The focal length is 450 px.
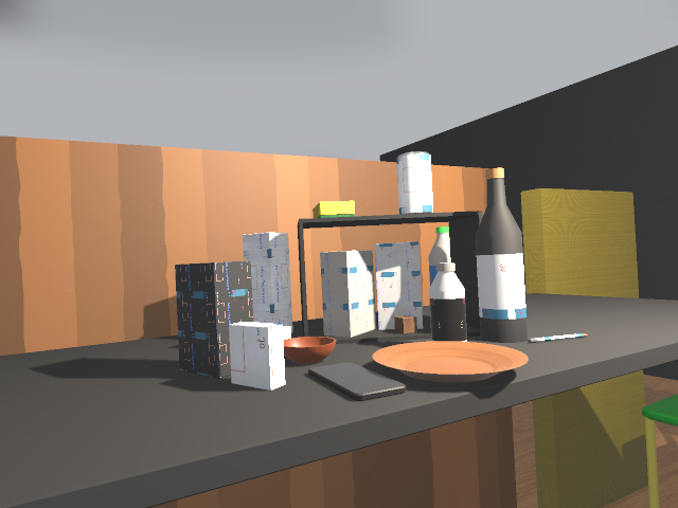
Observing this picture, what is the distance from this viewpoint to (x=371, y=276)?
922 millimetres

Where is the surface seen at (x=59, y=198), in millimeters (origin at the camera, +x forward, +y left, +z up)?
(994, 646, 128)

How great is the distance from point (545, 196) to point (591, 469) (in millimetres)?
1093

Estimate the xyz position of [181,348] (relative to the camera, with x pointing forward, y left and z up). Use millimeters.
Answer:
(653, 235, -142)

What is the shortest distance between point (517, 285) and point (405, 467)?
3.111ft

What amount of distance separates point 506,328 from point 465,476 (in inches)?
42.10

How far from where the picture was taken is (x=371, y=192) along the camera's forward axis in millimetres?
1443

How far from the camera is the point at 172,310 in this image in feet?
3.660

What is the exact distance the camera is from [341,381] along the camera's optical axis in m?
0.544

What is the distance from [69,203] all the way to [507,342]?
97.7cm

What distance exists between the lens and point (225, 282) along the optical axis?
0.620 meters

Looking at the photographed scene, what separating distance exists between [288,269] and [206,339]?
0.366 m

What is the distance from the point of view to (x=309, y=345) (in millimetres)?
732

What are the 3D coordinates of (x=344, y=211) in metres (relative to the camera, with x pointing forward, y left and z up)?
(0.852, -0.009, 0.081)

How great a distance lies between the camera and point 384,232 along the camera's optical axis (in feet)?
4.800

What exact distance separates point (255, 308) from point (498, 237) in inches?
19.23

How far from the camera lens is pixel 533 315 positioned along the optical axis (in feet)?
3.544

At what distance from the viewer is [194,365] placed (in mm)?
636
